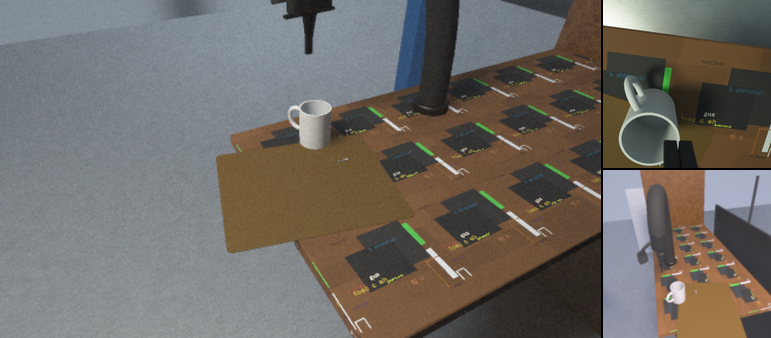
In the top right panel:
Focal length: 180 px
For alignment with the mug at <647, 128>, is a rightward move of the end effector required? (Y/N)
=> N
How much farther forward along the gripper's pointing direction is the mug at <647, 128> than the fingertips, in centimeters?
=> approximately 16.9 cm
